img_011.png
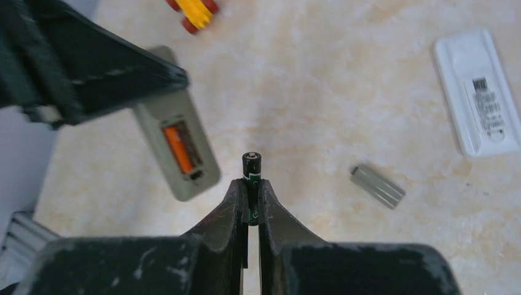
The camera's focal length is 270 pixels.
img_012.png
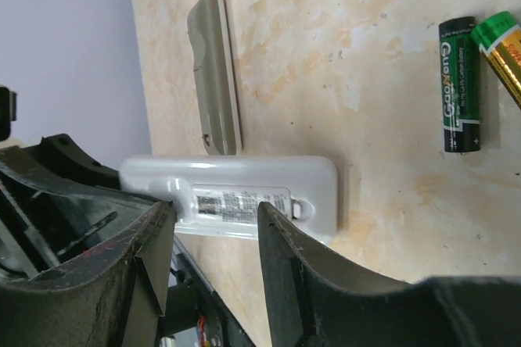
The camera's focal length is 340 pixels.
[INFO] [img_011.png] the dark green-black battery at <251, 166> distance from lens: 131 mm
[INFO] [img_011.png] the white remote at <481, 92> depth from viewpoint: 256 mm
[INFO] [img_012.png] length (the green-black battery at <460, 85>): 42 mm
